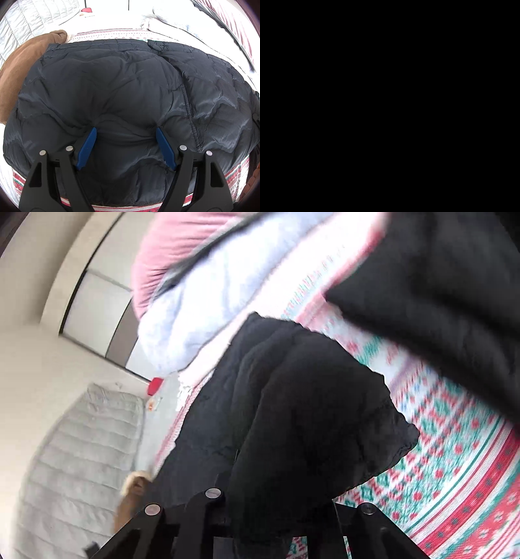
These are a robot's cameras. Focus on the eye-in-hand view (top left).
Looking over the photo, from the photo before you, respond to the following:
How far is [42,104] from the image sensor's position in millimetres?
107

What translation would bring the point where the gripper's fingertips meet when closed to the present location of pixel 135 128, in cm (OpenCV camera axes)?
(1.1, -0.7, -1.7)

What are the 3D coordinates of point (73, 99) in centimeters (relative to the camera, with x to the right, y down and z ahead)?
(-6.9, -0.7, 11.8)

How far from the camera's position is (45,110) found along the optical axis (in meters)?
0.108

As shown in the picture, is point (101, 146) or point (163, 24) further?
point (163, 24)

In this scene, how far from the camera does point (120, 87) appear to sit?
0.126m

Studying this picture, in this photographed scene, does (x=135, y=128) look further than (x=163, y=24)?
No

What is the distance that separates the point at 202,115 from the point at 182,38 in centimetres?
36.8

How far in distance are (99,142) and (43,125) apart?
85 millimetres

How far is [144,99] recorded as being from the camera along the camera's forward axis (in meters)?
0.121

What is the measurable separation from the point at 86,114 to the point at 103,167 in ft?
0.214

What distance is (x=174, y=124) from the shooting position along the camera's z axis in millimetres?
114

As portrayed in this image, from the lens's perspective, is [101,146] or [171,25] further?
[171,25]

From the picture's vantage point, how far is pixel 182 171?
1.87 inches

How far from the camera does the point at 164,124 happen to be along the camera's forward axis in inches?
4.52

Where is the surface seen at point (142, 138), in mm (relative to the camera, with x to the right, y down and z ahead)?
(19, 38, 110)

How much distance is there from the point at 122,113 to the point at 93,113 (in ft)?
0.119

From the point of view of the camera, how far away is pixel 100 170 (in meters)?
0.089

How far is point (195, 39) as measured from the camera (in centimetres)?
28.3

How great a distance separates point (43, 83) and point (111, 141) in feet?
0.463

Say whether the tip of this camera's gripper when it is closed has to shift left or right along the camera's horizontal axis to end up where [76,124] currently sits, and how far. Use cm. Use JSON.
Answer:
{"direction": "left", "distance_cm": 6.4}

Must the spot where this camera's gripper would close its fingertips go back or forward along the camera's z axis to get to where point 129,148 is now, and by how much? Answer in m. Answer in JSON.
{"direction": "back", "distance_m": 0.027}

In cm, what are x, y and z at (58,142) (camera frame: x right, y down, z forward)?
(-8.5, 4.7, 9.7)

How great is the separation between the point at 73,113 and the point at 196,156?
14.2 cm

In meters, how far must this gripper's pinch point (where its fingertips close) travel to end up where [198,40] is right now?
0.460
